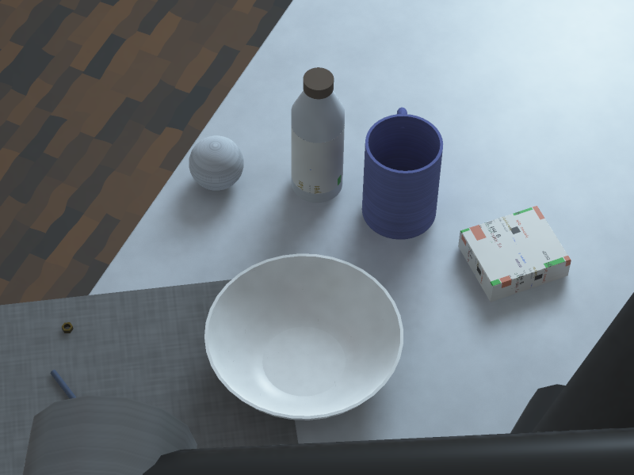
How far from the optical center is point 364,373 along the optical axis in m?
1.617

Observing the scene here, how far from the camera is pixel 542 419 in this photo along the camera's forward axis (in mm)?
1315

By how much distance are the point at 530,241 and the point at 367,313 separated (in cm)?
18.7

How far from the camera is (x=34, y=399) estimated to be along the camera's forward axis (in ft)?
5.281

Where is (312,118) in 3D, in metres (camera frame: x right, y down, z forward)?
(-0.004, -0.117, 1.663)

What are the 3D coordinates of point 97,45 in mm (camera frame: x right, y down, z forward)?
(-412, -360, 3179)

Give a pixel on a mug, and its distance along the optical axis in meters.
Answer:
(399, 191), 1.670 meters

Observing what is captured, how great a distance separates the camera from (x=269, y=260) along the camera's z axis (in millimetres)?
1647

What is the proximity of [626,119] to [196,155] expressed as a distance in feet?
1.542

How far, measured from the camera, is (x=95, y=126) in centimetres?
305.8

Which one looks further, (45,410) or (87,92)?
(87,92)

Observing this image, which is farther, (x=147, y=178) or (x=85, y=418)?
(x=147, y=178)

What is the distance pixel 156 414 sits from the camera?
0.933 meters

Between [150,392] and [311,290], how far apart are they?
18.6cm

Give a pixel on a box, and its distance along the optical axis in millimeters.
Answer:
(513, 253), 1687 millimeters

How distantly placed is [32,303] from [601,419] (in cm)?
67.4

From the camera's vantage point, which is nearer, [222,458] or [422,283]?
[222,458]

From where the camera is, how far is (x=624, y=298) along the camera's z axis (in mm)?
1689

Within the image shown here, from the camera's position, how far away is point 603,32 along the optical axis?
1.911 metres
